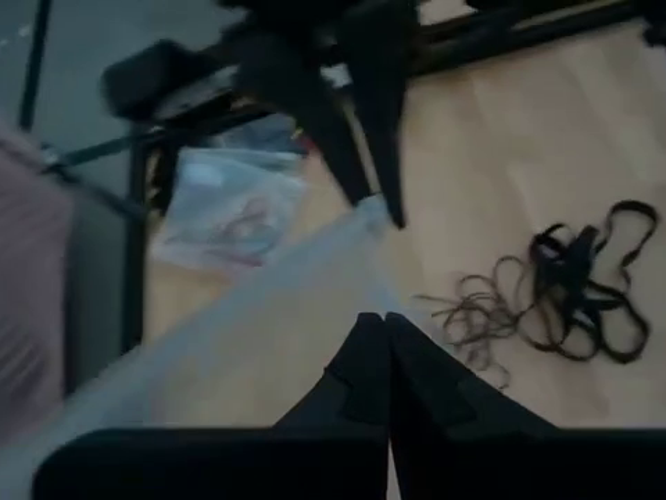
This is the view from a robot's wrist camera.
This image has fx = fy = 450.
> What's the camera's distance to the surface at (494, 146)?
21.8 inches
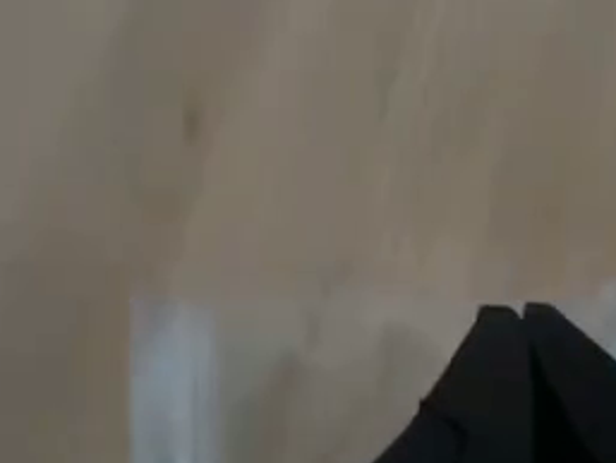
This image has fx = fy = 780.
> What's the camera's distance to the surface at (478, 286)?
9.0 inches
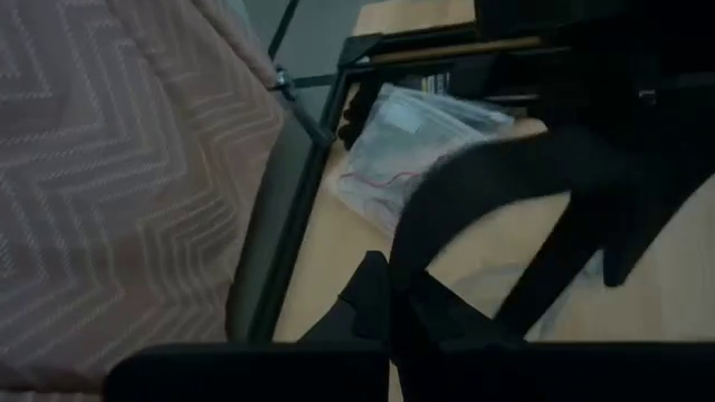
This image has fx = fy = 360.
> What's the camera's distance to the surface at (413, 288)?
3.2 inches
